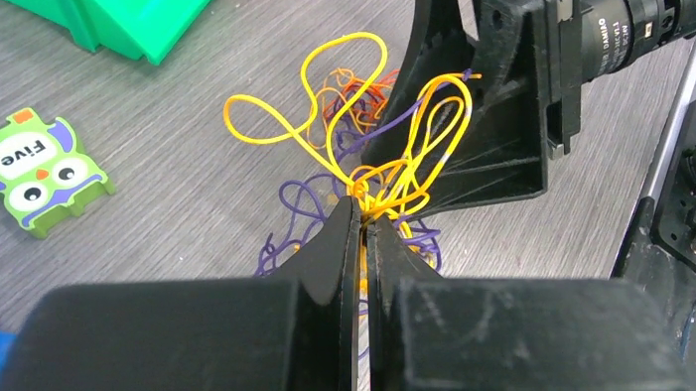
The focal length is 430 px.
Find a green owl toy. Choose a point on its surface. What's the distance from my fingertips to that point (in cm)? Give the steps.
Where the fingertips would meet: pixel (364, 217), depth ≈ 14.9 cm
Green owl toy: pixel (35, 169), depth ≈ 24.2 cm
Forward = object depth - fingertip depth = 24.2 - 14.9 = 9.3 cm
Right of the fingertips ≈ -19.0 cm
Down from the fingertips ≈ -1.6 cm
Straight-line distance = sqrt(forward^2 + right^2 + down^2) = sqrt(9.3^2 + (-19.0)^2 + (-1.6)^2) = 21.2 cm
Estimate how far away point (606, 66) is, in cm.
19.7
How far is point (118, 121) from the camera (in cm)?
28.5
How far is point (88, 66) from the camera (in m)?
0.297
